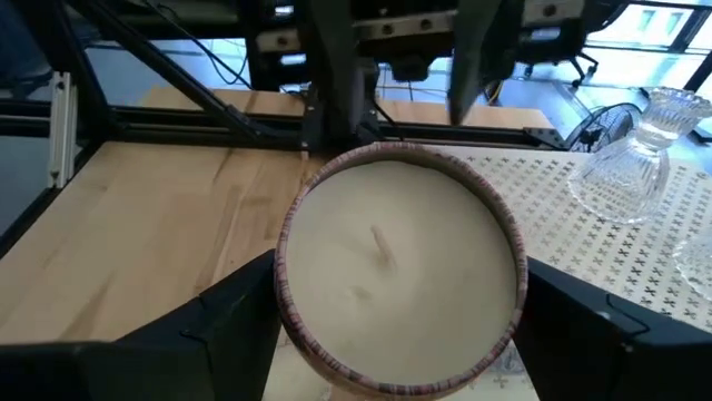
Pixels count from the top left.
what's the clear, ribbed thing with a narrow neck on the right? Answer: a glass vase or carafe
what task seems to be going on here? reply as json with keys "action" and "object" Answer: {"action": "picking up or moving", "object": "round container with a patterned rim and a cream, waxy-looking inside"}
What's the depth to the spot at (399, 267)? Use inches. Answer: ~3.3 inches
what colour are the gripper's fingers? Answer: the gripper's fingers are black.
